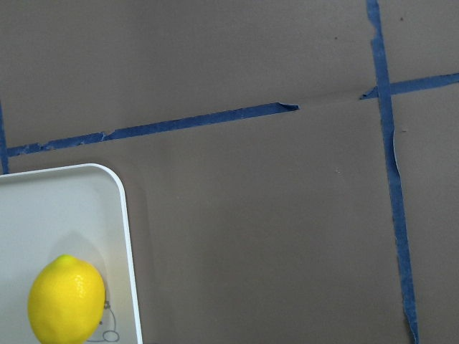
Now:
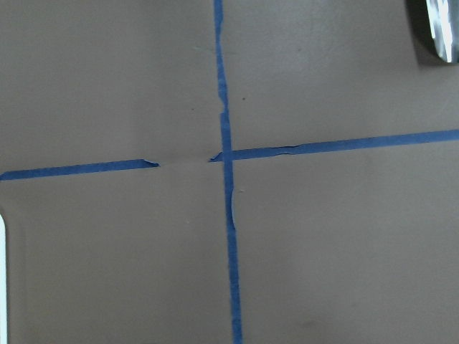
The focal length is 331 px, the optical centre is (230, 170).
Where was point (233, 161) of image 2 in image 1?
[392, 96]
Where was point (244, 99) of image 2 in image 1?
[402, 19]
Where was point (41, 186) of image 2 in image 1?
[160, 143]
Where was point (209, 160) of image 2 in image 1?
[361, 97]
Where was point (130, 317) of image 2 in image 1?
[275, 283]
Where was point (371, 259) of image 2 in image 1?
out of view
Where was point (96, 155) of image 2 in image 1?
[221, 102]
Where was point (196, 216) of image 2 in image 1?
[349, 164]
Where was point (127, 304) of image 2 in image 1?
[270, 269]
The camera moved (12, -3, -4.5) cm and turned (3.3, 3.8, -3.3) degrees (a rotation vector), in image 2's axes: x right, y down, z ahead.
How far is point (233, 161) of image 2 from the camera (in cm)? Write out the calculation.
Same point in image 1: (392, 96)
Lens distortion: small
Corrected for the turn = (392, 96) rotated by (-3.3, -3.8, 3.3) degrees = (367, 126)
Parallax in x = 367 − 233 = 134 px
Pixels from centre = 367 − 230 = 137 px
Depth = (focal length × move right − pixels from centre × move ahead) ÷ parallax = (331 × 12 − 137 × (-4.5)) ÷ 134 = (3972 − (-616.5)) ÷ 134 = 4588.5 ÷ 134 = 34.2 cm
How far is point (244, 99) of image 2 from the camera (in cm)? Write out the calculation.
Same point in image 1: (402, 19)
Lens distortion: small
Corrected for the turn = (402, 19) rotated by (-3.3, -3.8, 3.3) degrees = (379, 55)
Parallax in x = 379 − 244 = 135 px
Pixels from centre = 379 − 230 = 149 px
Depth = (focal length × move right − pixels from centre × move ahead) ÷ parallax = (331 × 12 − 149 × (-4.5)) ÷ 135 = (3972 − (-670.5)) ÷ 135 = 4642.5 ÷ 135 = 34.4 cm
